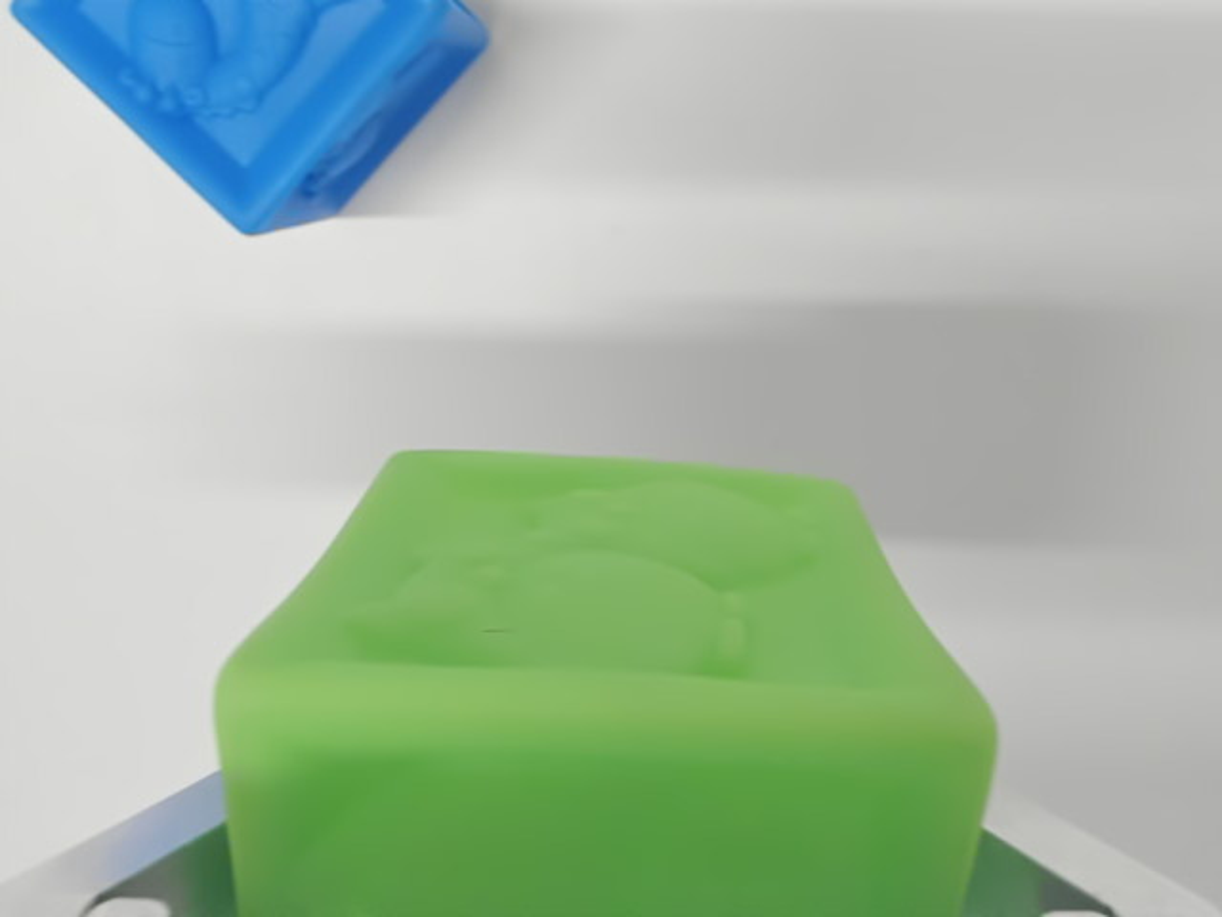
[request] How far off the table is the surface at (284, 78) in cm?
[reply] 4.7 cm
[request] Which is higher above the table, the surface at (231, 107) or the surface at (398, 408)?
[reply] The surface at (231, 107)
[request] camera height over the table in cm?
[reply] 22.5 cm
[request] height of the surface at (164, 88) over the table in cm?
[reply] 4.9 cm
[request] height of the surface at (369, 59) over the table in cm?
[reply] 4.8 cm
